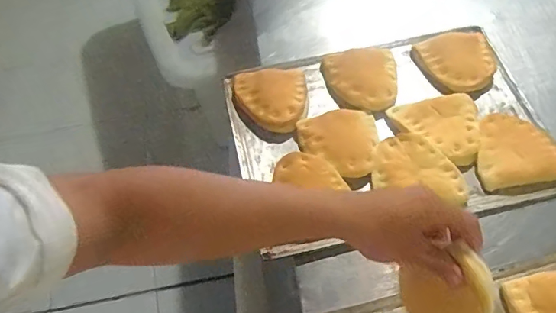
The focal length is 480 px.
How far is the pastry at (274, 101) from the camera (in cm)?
75.4
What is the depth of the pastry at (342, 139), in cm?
70.0
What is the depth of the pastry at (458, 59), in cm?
77.4
